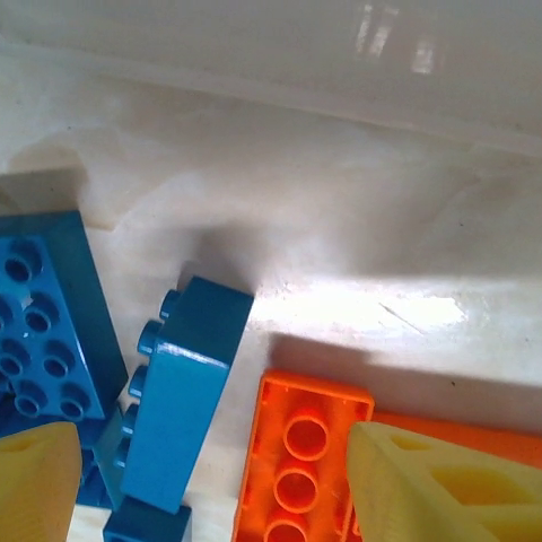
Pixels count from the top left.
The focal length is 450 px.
depth to the small blue brick at column 192, row 347	10.4 cm
the small blue brick at column 192, row 347 size along longest axis	7.0 cm
